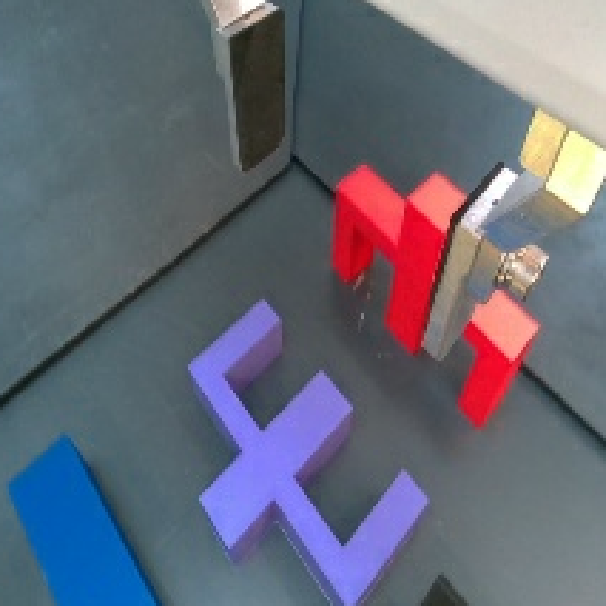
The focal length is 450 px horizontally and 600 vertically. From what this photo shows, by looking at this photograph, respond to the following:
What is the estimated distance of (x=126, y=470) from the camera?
30.2 cm

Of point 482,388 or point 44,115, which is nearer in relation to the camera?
point 482,388

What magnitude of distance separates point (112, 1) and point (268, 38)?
0.914 feet

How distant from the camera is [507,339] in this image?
26.7cm

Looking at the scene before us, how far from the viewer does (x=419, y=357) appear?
0.342 meters

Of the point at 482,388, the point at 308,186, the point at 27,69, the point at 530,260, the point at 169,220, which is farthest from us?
the point at 308,186

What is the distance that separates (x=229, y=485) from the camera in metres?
0.266

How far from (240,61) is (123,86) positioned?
26.4cm

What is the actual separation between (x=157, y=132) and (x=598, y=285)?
0.345 metres

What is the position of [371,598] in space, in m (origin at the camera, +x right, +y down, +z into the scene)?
(0.041, 0.133, 0.262)

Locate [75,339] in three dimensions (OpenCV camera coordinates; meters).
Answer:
(-0.177, 0.022, 0.349)

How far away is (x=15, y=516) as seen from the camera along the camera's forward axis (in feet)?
0.945

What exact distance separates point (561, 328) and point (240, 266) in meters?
0.255

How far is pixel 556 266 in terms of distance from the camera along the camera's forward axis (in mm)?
316

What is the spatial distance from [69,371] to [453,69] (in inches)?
13.63

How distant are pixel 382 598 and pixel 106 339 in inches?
9.79

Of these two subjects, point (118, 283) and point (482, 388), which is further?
point (118, 283)

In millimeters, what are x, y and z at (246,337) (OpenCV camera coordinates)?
(-40, 18, 316)

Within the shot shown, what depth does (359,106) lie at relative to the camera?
40.4 cm

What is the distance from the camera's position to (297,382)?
0.333 meters

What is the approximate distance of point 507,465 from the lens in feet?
0.981

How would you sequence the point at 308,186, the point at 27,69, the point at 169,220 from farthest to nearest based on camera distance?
the point at 308,186 > the point at 169,220 > the point at 27,69

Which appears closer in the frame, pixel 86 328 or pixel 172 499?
pixel 172 499
